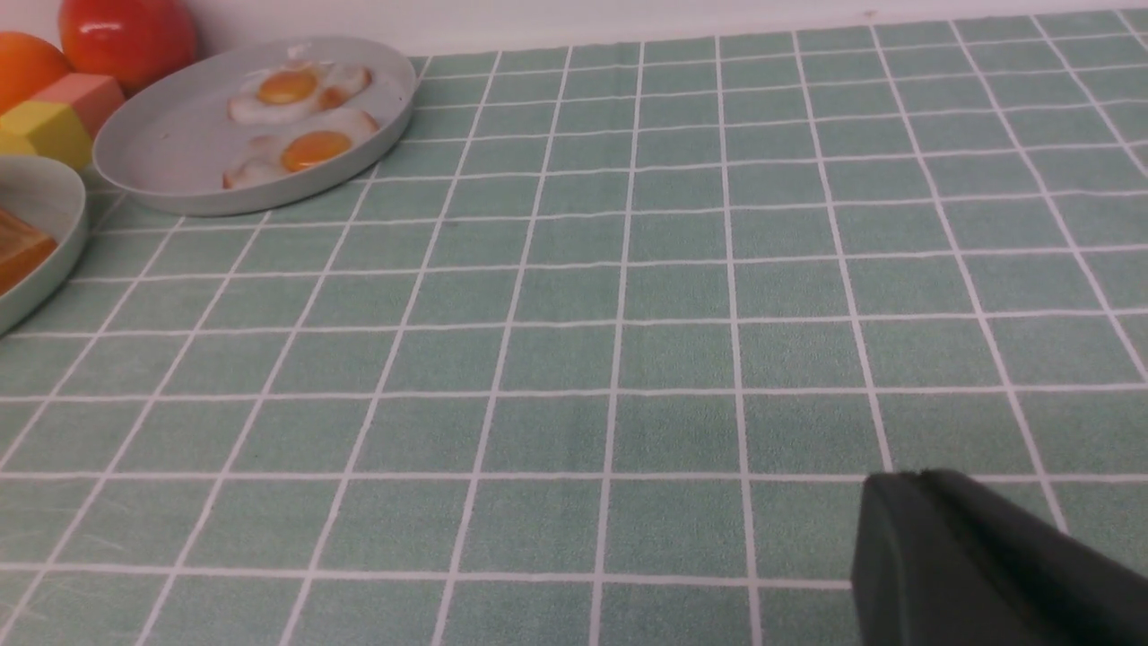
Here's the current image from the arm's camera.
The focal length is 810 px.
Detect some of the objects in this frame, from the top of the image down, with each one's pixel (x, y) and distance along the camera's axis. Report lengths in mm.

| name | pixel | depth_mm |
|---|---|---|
| orange fruit | [29, 64] | 496 |
| fried egg | [292, 91] | 515 |
| yellow block | [56, 131] | 473 |
| fried egg | [314, 141] | 465 |
| gray plate | [169, 145] | 490 |
| white plate | [48, 196] | 454 |
| brown bread slice | [23, 248] | 399 |

